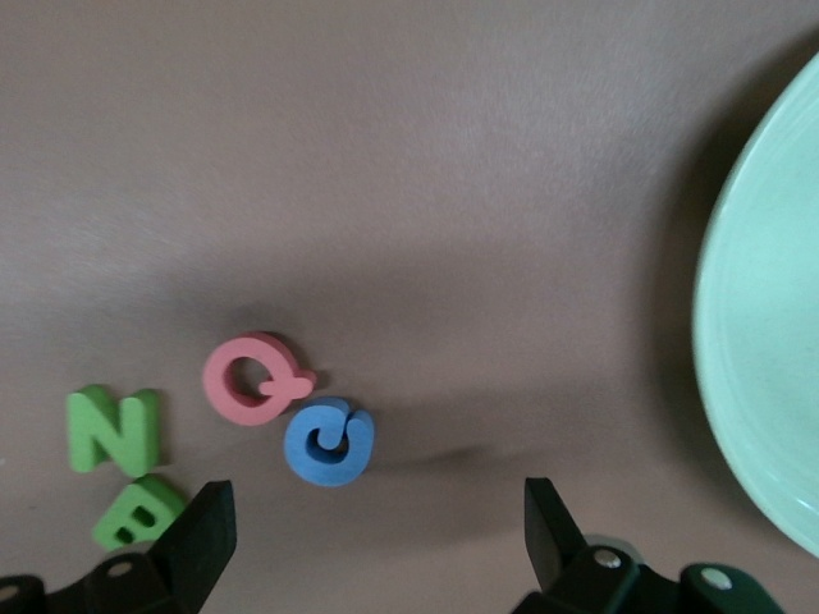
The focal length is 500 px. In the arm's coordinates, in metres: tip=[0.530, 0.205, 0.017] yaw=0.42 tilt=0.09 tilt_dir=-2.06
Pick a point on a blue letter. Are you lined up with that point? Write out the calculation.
Blue letter: at (329, 441)
Going straight down, the gripper lands at: (386, 458)
Gap right in the image ~ -0.020 m
Gap up in the image ~ 0.010 m
Image right, in the arm's axes = (cos(yaw), sin(yaw)) = (cos(0.42), sin(0.42)) = (0.913, 0.408)
Image up, in the arm's axes = (-sin(yaw), cos(yaw)) = (-0.408, 0.913)
Move = gap right * image right + gap up * image up = -0.020 * (0.913, 0.408) + 0.010 * (-0.408, 0.913) = (-0.022, 0.001) m
Target = tip + move = (0.530, 0.205) + (-0.022, 0.001) = (0.508, 0.206) m
Length of the move = sqrt((-0.022)**2 + 0.001**2) = 0.022 m
Lined up (within 0.02 m)? 0.022 >= 0.02, so no
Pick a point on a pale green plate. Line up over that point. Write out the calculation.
Pale green plate: at (767, 383)
Going straight down, the gripper lands at: (386, 458)
Gap right in the image ~ 0.132 m
Gap up in the image ~ 0.031 m
Image right, in the arm's axes = (cos(yaw), sin(yaw)) = (cos(0.42), sin(0.42)) = (0.913, 0.408)
Image up, in the arm's axes = (-sin(yaw), cos(yaw)) = (-0.408, 0.913)
Move = gap right * image right + gap up * image up = 0.132 * (0.913, 0.408) + 0.031 * (-0.408, 0.913) = (0.108, 0.082) m
Target = tip + move = (0.530, 0.205) + (0.108, 0.082) = (0.638, 0.287) m
Length of the move = sqrt(0.108**2 + 0.082**2) = 0.136 m
Lined up before moving (within 0.02 m)? 0.136 >= 0.02, so no
